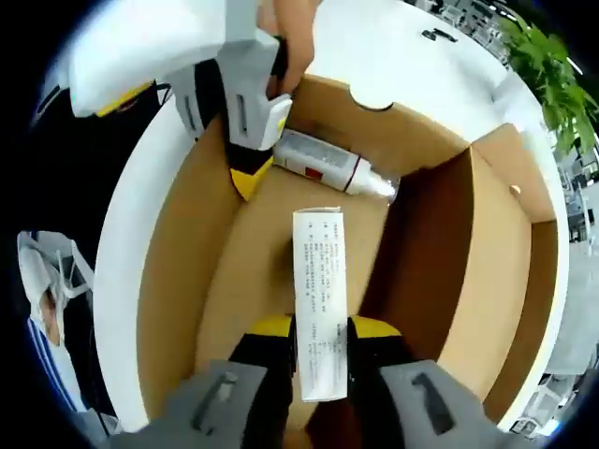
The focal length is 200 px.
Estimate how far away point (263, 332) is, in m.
0.080
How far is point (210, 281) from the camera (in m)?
0.149
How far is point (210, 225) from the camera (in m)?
0.127
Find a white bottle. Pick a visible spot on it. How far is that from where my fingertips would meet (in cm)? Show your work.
Where the fingertips would meet: pixel (329, 309), depth ≈ 12.8 cm
White bottle: pixel (300, 153), depth ≈ 15.1 cm
Forward = object depth - fingertip depth = 15.1 - 12.8 = 2.3 cm
Right of the fingertips ≈ -2.1 cm
Down from the fingertips ≈ -11.6 cm
Distance = sqrt(forward^2 + right^2 + down^2) = sqrt(2.3^2 + (-2.1)^2 + (-11.6)^2) = 12.0 cm
